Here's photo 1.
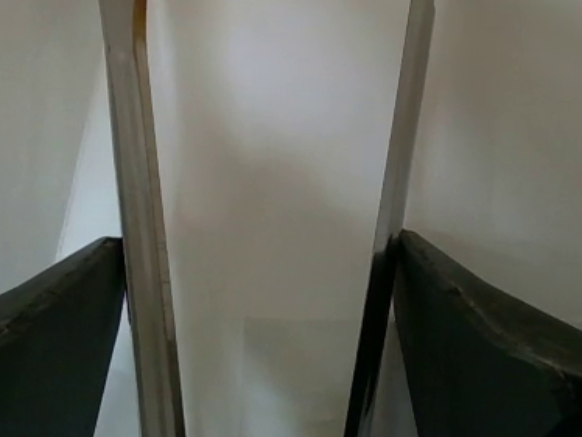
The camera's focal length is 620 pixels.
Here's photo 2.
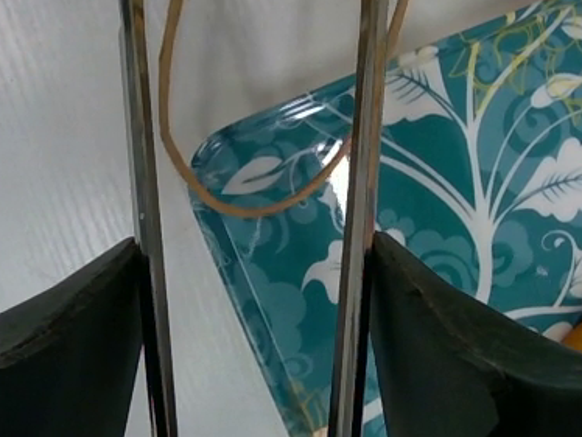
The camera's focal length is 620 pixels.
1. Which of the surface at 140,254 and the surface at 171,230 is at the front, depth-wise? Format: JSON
{"value": "surface at 140,254"}
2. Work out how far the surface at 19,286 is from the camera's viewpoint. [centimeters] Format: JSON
{"value_cm": 25}
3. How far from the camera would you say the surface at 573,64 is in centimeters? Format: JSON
{"value_cm": 25}
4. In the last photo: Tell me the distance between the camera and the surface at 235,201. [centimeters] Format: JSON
{"value_cm": 24}
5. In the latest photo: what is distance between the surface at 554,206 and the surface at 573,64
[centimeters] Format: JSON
{"value_cm": 6}
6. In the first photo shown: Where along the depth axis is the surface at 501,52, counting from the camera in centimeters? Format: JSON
{"value_cm": 15}
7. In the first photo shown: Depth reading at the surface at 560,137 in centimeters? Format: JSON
{"value_cm": 15}
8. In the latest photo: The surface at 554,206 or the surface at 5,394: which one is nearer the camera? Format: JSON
{"value": "surface at 5,394"}
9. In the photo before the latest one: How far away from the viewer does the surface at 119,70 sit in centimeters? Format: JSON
{"value_cm": 19}
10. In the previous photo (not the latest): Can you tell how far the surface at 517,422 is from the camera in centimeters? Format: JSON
{"value_cm": 7}
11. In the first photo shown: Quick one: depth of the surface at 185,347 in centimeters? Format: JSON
{"value_cm": 17}
